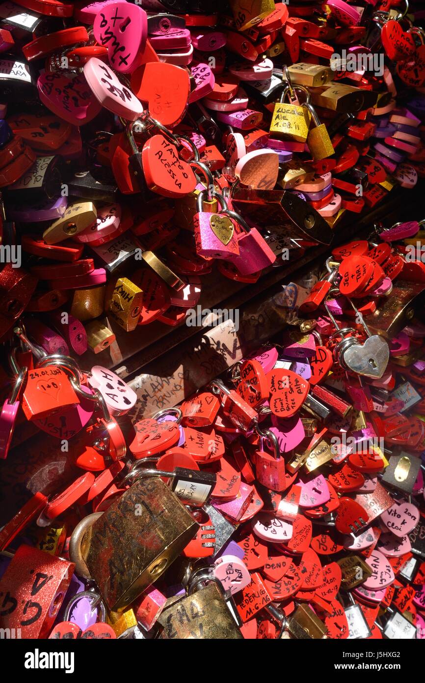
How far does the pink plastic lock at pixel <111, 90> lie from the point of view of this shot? 307 mm
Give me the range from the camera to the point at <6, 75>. 308 mm
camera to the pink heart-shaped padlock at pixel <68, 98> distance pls 321 mm
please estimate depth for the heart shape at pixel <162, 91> 345 mm
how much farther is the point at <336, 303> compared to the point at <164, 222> 128 mm
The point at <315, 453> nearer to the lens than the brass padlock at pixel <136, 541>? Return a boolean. false
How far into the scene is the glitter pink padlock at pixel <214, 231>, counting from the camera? 351 mm
